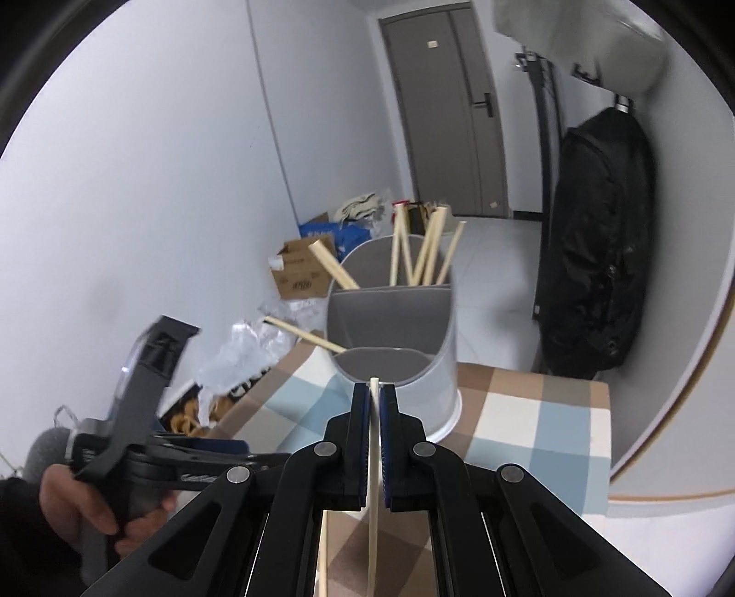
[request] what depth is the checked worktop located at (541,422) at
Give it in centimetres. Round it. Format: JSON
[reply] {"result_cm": 24}
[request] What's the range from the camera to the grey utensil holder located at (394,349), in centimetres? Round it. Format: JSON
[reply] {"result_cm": 22}
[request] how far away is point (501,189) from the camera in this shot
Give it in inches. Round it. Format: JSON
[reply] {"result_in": 80}
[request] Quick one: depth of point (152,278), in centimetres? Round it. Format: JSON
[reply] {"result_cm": 75}
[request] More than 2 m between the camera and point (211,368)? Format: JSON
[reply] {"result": false}
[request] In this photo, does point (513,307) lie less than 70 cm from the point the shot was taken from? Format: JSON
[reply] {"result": false}
